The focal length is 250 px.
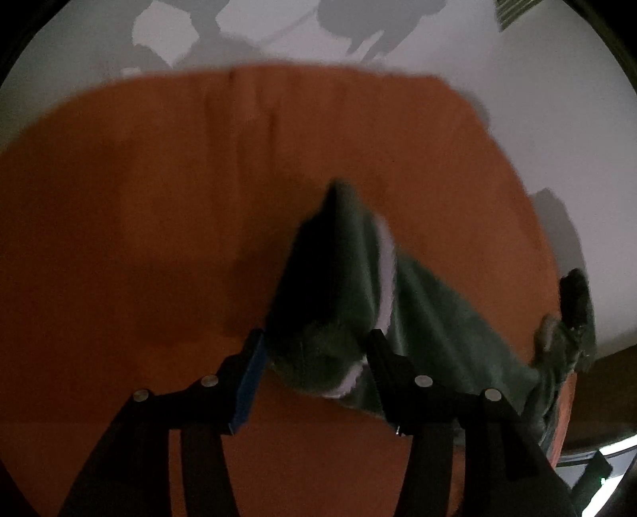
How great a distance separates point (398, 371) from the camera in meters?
0.079

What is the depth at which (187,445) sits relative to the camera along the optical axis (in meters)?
0.047

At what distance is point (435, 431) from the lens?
53 mm

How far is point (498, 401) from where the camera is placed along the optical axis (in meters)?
0.058

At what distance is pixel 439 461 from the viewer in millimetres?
43

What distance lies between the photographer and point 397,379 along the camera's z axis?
7.5 centimetres
